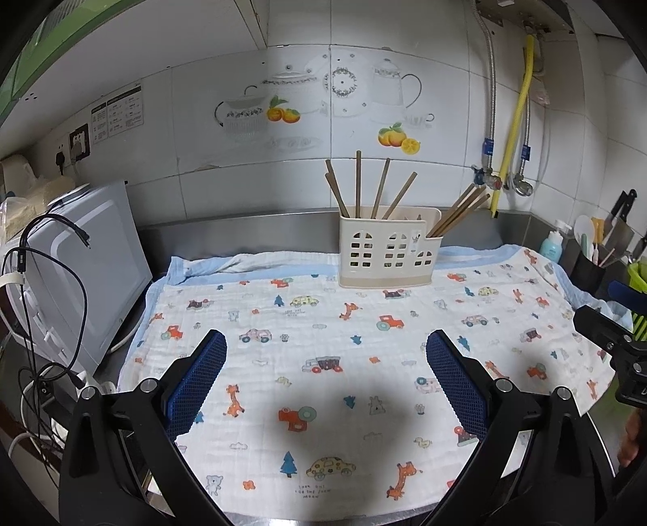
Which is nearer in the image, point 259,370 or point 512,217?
point 259,370

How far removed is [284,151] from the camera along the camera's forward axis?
46.4 cm

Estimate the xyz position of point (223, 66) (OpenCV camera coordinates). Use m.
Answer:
(-0.203, -0.386, 0.347)

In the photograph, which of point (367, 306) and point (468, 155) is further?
point (468, 155)

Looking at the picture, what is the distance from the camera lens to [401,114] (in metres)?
0.445

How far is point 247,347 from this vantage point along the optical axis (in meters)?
0.348

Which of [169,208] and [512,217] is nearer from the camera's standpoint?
[169,208]

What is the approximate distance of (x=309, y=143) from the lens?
0.462 meters

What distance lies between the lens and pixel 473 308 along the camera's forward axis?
0.410 m

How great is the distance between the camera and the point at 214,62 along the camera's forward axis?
0.339 m

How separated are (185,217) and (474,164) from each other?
71.2 cm

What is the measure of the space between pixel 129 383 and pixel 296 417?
245 mm

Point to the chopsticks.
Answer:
(358, 187)

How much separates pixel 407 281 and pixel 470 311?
0.142 metres

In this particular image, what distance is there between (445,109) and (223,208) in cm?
55.1

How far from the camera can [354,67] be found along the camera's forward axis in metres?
0.385

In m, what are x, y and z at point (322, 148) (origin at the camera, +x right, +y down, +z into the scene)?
(-0.007, -0.230, 0.471)

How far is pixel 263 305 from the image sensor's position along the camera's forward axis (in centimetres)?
43.1

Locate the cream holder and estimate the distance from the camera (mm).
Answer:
[387, 252], 435 mm

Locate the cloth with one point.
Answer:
(364, 409)
